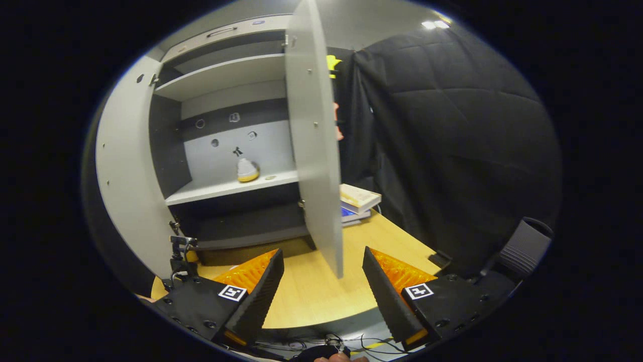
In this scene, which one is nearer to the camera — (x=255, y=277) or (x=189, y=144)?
(x=255, y=277)

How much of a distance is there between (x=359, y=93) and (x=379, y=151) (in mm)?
531

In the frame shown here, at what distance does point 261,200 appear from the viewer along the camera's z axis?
2.295 feet

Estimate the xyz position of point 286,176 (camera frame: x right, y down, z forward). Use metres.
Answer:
(-0.107, -0.029, 0.470)

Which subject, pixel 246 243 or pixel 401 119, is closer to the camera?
pixel 246 243

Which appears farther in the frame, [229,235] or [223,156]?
[223,156]

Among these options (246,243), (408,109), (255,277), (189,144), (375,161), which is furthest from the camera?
(375,161)

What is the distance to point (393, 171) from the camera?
1018 millimetres

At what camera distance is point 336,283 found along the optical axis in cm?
38.1

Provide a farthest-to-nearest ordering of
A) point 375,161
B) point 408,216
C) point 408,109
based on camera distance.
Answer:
point 375,161 → point 408,216 → point 408,109

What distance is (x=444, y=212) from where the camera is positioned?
2.186 ft

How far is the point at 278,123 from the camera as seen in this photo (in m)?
0.639

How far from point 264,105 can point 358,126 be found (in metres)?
0.721

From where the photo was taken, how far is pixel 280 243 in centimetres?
58.2

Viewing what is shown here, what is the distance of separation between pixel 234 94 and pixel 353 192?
2.606 feet

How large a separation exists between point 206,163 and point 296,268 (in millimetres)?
609

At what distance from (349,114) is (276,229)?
1.003 m

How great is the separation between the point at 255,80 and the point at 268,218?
2.140ft

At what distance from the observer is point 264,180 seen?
44.1 centimetres

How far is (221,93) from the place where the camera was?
0.488m

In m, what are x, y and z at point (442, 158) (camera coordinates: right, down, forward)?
(0.604, -0.148, 0.629)

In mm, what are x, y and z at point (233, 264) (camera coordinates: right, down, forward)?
(-320, 325, 446)

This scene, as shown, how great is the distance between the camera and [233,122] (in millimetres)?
562
